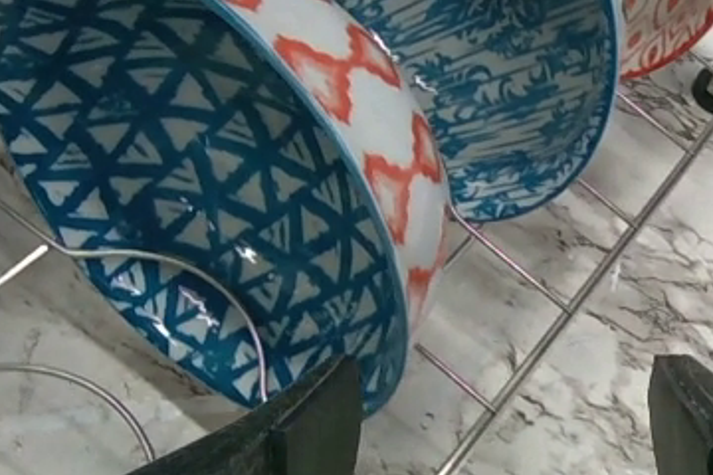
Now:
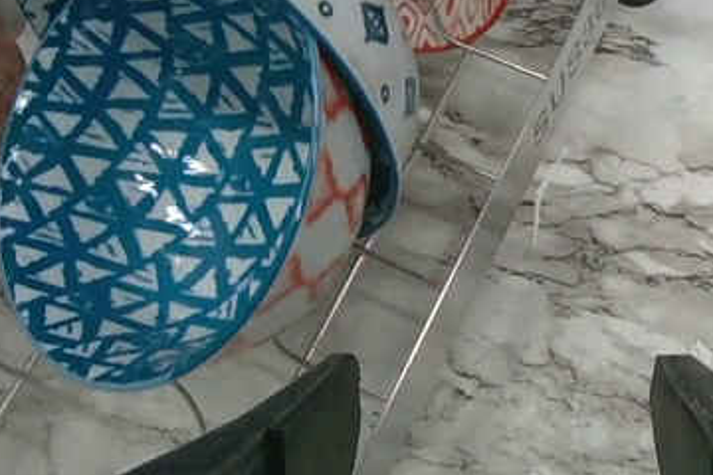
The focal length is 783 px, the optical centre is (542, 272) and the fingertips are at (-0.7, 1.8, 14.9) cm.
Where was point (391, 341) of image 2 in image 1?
[465, 349]
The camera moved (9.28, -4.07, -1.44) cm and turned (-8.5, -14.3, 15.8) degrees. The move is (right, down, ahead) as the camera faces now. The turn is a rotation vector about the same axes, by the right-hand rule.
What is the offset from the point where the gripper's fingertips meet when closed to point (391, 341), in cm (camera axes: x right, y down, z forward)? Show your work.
In image 1: (465, 349)
Lens distortion: small
Corrected for the turn = (465, 349) rotated by (8.5, 14.3, -15.8) degrees = (667, 225)
Parallax in x = 667 − 391 = 276 px
Pixels from centre = 667 − 542 = 125 px
Depth = (focal length × move right − pixels from centre × move ahead) / parallax = (783 × 9.28 − 125 × (-1.44)) / 276 = (7266.24 − (-180)) / 276 = 7446.24 / 276 = 27.0 cm
Right of the camera = (x − centre x) × depth / focal length = (391 − 542) × 27.0 / 783 = -5.2 cm
Down from the camera = (y − centre y) × depth / focal length = (341 − 272) × 27.0 / 783 = 2.4 cm
From the fingertips = (right, down, depth) − fingertips = (-5.2, 2.4, 27.0) − (-0.7, 1.8, 14.9) = (-4.5, 0.6, 12.1) cm
Between the fingers? no
